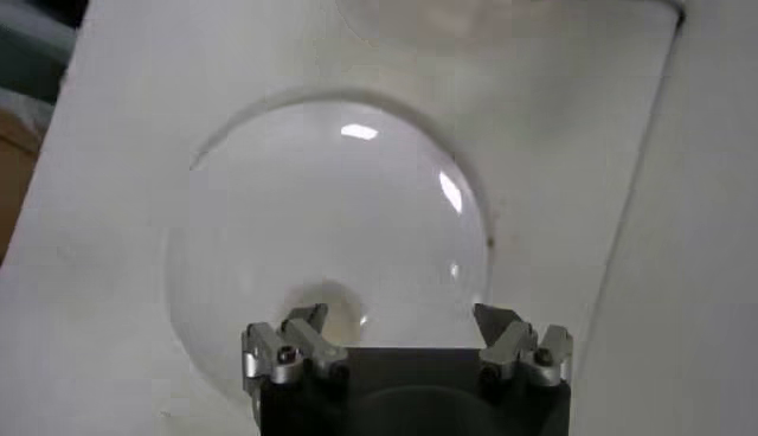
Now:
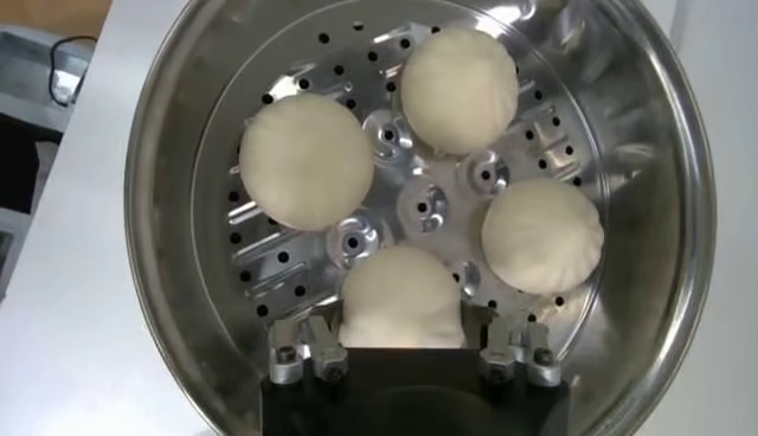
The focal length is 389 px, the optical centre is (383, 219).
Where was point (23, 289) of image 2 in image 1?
out of view
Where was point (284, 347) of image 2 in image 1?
on the gripper
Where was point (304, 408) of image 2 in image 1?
on the gripper
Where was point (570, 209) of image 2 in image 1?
out of view
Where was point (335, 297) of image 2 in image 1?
out of view
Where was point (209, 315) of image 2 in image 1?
out of view
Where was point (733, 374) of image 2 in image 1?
out of view
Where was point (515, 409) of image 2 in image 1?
on the gripper
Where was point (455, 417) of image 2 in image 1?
on the gripper
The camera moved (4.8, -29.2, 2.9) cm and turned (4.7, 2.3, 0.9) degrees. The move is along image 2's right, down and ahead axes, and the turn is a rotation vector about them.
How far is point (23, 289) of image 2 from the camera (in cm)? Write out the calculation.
In image 1: out of view, so can't triangulate
Depth by eye ≈ 33.0 cm
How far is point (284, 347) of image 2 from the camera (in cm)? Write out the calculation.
In image 1: it moves with the camera, so can't triangulate
Depth by eye ≈ 14.9 cm
